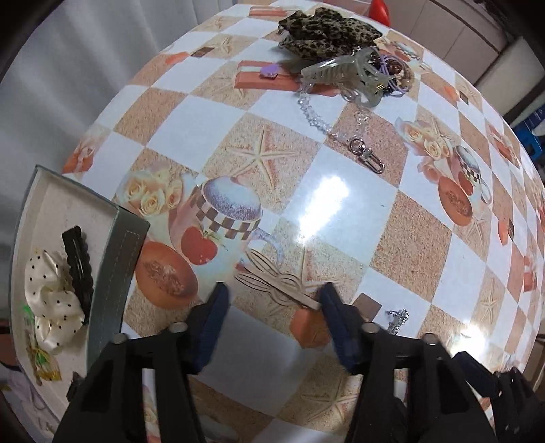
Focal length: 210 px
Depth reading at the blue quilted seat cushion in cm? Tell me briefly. I don't see any blue quilted seat cushion in this image.
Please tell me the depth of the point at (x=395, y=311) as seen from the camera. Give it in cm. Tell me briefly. The camera is 12.3 cm from the point at (x=395, y=311).
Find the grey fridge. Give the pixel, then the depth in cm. I can't see the grey fridge here.
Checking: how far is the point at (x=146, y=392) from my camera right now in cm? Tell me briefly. It's roughly 10.8 cm from the lens.
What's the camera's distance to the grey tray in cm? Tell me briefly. The depth is 10.8 cm.
